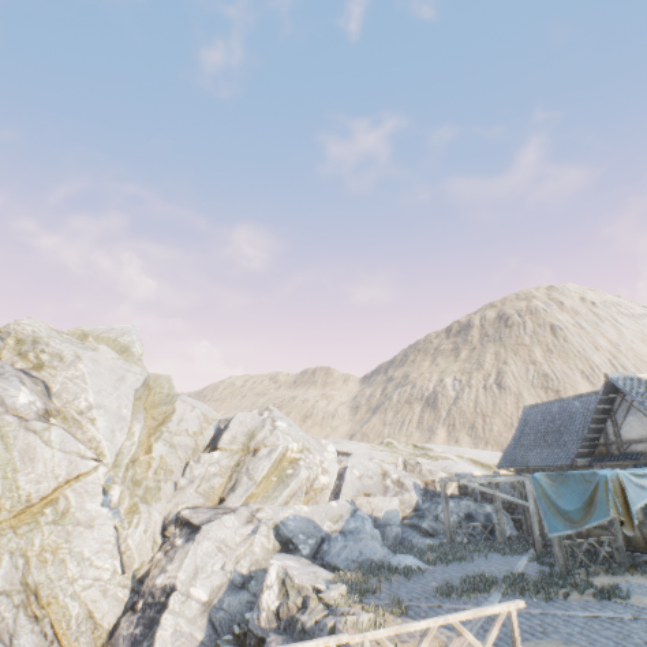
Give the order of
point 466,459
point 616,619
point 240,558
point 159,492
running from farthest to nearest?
point 466,459 > point 159,492 > point 240,558 > point 616,619

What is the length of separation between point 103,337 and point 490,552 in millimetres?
23397

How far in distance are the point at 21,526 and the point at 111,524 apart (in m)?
3.02

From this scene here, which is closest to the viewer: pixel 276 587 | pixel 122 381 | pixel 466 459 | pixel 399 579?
pixel 276 587

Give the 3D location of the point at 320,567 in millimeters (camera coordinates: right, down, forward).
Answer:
(-53, 8793, 16382)

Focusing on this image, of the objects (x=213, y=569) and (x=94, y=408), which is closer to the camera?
(x=213, y=569)

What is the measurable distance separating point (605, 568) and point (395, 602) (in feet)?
24.9

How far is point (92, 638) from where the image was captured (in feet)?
52.5

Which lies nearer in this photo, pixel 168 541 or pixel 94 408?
pixel 168 541

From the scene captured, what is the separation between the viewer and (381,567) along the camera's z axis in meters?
16.4

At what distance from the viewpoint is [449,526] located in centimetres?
2083

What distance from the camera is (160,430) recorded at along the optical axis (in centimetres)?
2396

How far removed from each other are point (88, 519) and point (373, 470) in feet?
49.9

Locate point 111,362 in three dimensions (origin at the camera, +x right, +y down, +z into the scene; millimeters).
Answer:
(-11283, 2039, 24309)

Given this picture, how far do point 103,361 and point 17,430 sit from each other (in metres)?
6.25

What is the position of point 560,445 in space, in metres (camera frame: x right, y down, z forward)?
(10.62, 5.44, 19.23)

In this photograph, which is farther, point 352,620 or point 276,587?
point 276,587

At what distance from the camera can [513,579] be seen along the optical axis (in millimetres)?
13636

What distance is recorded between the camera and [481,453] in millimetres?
39043

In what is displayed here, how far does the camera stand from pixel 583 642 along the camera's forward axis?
8974 millimetres

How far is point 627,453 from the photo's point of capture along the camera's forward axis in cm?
1577

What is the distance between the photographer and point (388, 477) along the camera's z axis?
2680 cm

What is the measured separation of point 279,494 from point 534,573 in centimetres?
1117
